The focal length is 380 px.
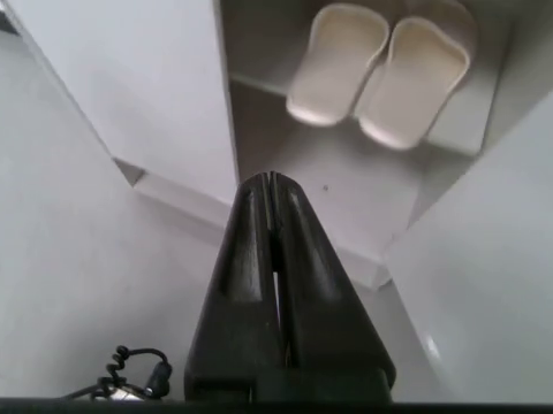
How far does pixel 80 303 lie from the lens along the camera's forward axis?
0.757 metres

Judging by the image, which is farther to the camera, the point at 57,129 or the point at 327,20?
the point at 57,129

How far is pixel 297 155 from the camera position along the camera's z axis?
0.744 m

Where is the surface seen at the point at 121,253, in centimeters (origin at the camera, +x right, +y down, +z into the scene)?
(-33.9, 10.2, 79.2)

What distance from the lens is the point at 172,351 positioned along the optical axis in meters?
0.721

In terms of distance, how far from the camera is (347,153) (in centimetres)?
74.2

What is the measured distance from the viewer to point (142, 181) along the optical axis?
86.8cm

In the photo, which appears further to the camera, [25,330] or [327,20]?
[25,330]

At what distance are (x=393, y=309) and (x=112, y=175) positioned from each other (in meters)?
0.689

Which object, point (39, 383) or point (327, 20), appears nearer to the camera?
point (327, 20)

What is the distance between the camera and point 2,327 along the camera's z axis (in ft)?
2.431

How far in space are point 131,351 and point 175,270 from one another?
0.180 metres

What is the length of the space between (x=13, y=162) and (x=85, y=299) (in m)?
0.424

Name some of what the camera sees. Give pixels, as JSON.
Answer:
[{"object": "open door", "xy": [521, 286]}]

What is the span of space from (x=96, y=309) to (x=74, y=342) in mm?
75

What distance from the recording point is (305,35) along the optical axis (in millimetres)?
516

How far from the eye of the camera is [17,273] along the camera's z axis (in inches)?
30.72

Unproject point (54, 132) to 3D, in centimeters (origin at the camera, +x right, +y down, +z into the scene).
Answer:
(-57.7, -19.4, 92.5)
